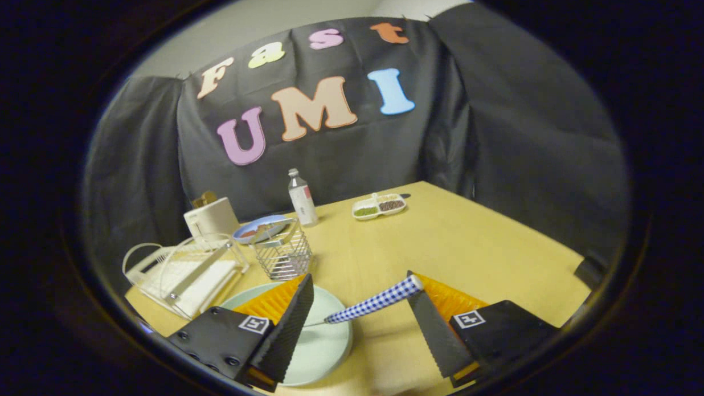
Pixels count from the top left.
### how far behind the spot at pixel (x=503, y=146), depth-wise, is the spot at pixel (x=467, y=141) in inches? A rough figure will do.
5 inches

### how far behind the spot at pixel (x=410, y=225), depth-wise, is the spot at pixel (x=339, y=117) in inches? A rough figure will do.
17 inches

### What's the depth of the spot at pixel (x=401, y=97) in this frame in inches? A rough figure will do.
29 inches

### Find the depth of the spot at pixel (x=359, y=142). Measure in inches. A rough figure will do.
32 inches

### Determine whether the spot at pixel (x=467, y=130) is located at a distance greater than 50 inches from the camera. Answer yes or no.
No

